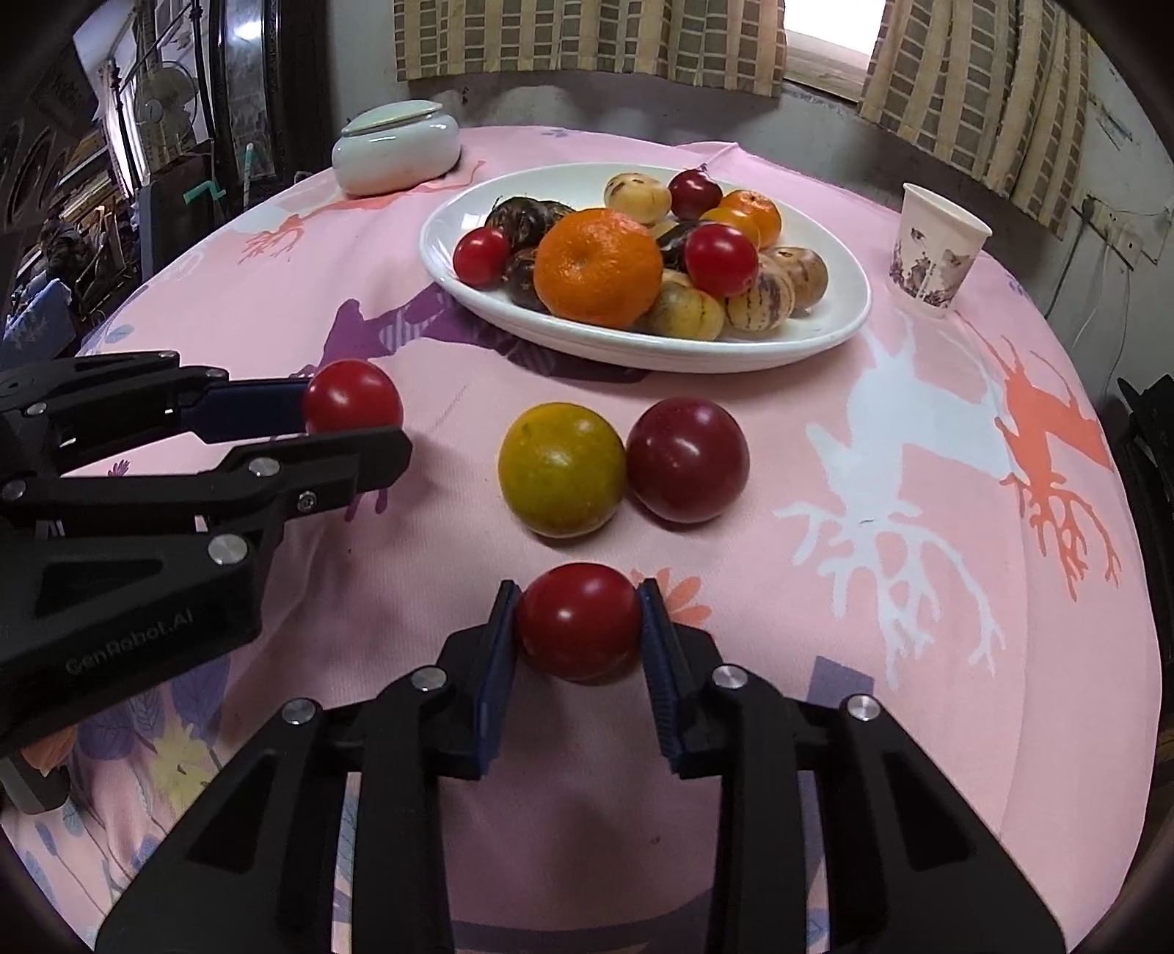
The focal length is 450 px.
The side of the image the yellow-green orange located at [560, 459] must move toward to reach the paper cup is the right.
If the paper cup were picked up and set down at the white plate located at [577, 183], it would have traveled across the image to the left.
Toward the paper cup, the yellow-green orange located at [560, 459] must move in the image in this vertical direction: up.
